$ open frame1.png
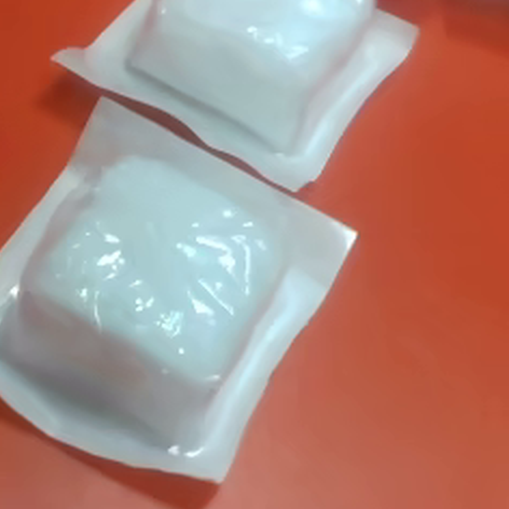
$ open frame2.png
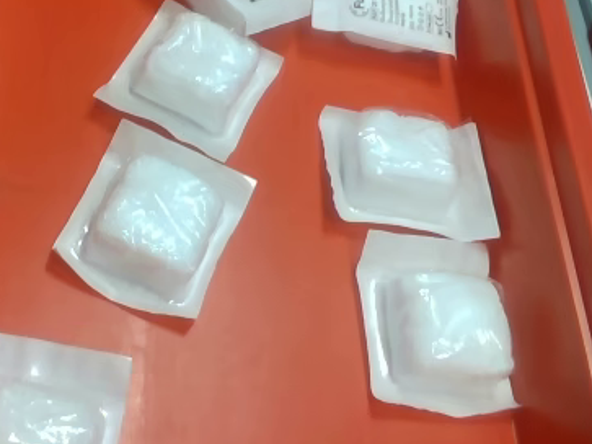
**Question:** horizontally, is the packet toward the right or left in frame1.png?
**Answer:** left

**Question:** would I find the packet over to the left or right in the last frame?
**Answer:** left

